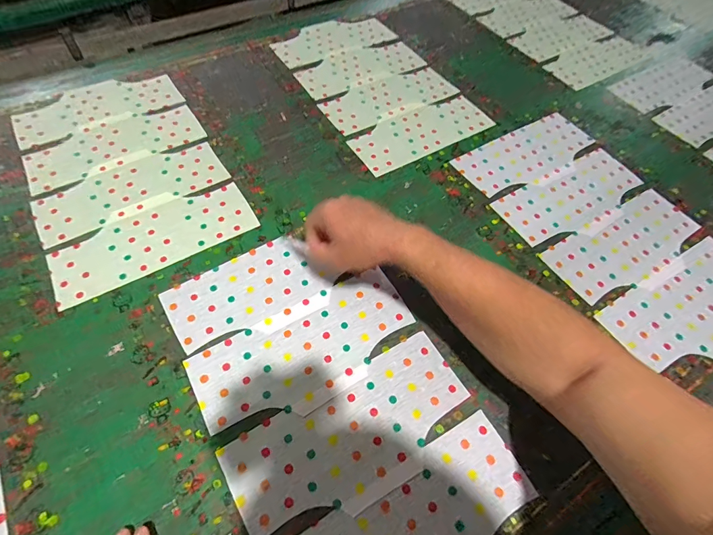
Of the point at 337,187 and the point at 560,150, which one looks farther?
the point at 560,150

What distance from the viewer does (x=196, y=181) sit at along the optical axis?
64.0cm

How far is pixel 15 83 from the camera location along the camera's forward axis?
813 millimetres

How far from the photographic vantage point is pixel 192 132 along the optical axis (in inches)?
27.88

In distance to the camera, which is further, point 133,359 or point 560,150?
point 560,150

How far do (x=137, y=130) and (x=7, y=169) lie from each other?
21.3 cm

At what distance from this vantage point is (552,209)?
2.149 ft

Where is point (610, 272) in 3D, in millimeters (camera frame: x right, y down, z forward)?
(387, 8, 580)

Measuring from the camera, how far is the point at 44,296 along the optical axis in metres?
0.516

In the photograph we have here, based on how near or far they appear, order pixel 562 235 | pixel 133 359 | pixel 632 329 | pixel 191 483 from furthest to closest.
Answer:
pixel 562 235, pixel 632 329, pixel 133 359, pixel 191 483

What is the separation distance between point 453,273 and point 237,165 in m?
0.450

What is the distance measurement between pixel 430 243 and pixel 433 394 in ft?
0.629

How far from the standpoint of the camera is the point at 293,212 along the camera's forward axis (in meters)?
0.613

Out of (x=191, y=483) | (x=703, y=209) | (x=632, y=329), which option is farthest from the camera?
(x=703, y=209)

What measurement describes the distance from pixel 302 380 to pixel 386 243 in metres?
0.200

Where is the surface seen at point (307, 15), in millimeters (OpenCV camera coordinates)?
(-130, -667, 1008)

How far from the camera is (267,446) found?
430 millimetres

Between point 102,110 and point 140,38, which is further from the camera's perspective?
point 140,38

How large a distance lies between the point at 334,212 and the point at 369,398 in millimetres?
230

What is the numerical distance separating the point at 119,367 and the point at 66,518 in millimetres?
156

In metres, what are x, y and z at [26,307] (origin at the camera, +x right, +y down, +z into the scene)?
(-0.439, 0.053, 0.506)

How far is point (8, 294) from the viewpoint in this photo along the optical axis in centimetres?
51.5

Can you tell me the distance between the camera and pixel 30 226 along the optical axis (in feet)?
1.899
